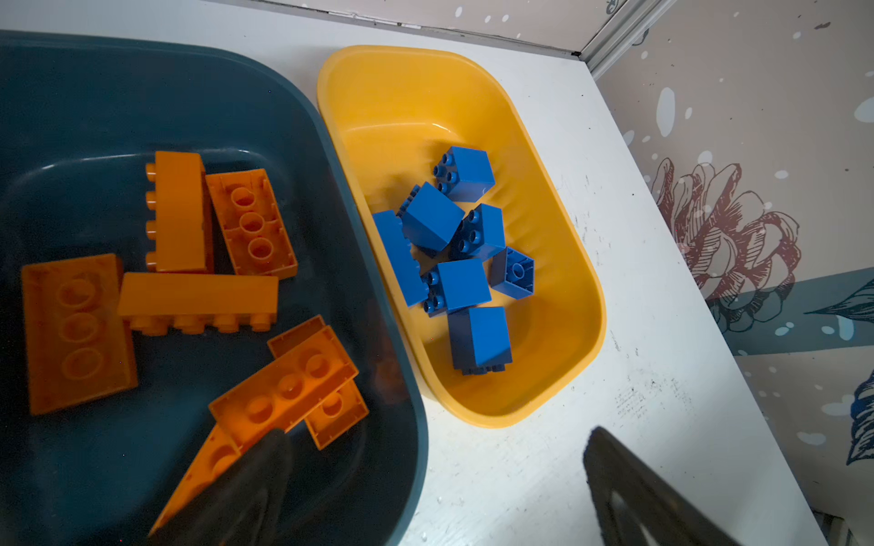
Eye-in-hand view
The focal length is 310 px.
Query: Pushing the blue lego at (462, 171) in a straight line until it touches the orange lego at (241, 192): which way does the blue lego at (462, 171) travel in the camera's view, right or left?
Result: left
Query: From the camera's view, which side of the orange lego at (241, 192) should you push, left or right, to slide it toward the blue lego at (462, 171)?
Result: left
